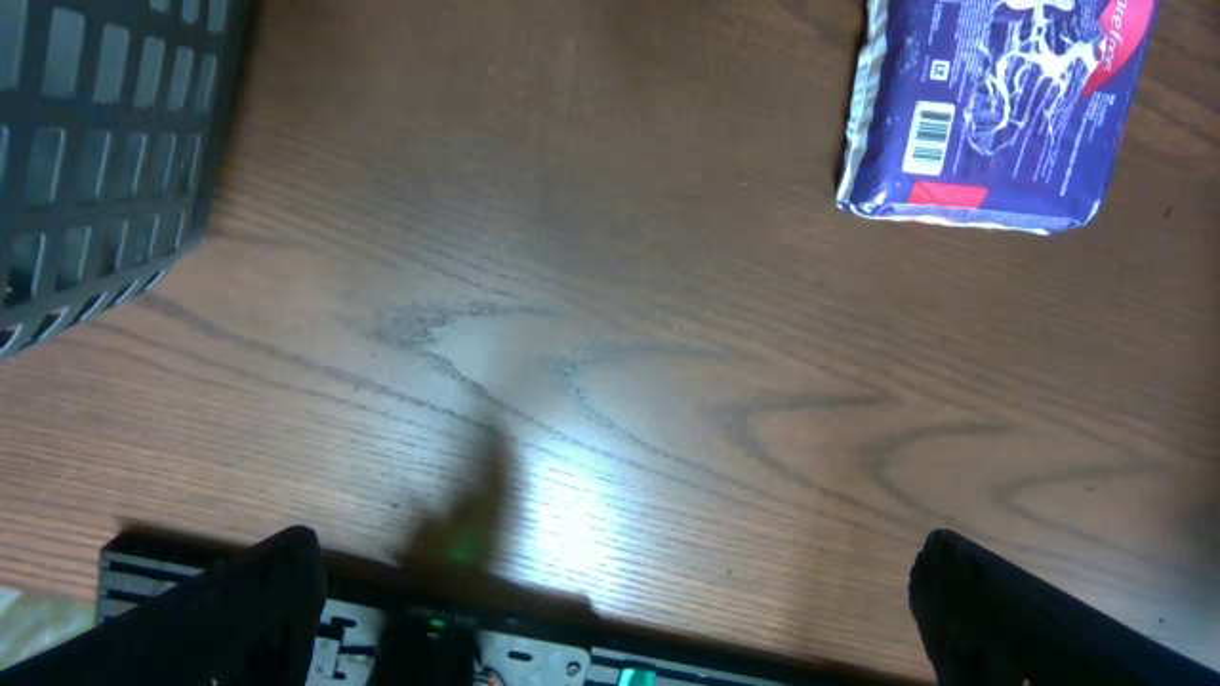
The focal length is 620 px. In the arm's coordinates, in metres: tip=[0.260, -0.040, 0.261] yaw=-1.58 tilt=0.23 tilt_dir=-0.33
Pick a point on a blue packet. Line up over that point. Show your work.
Blue packet: at (994, 94)
Spot straight below the gripper: (577, 291)
Error right in the picture ≈ 0.203 m
Error up in the picture ≈ 0.106 m
Picture right, in the arm's axes = (cos(yaw), sin(yaw)) = (cos(-1.58), sin(-1.58)) = (-0.009, -1.000)
Picture up, in the arm's axes = (-sin(yaw), cos(yaw)) = (1.000, -0.009)
Move = error right × picture right + error up × picture up = 0.203 × (-0.009, -1.000) + 0.106 × (1.000, -0.009) = (0.104, -0.204) m
New position = tip + move = (0.260, -0.040) + (0.104, -0.204) = (0.364, -0.244) m
Length of the move = √(0.104² + (-0.204)²) = 0.229 m
Lined up before the move (within 0.02 m)? 0.229 ≥ 0.02, so no
